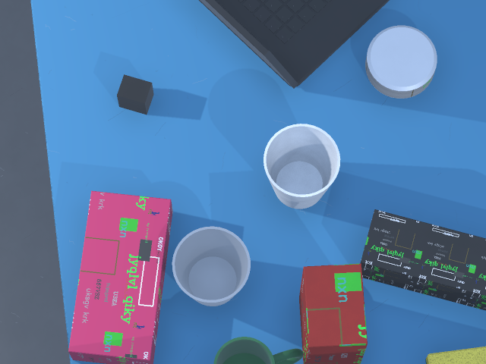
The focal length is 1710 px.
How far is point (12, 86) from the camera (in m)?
2.953
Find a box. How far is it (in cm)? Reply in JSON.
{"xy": [332, 315], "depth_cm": 184.0}
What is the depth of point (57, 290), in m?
2.850
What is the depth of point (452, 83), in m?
2.084
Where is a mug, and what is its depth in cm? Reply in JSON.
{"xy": [254, 353], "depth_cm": 197.8}
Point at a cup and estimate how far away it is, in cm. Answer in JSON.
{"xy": [211, 265], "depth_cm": 201.4}
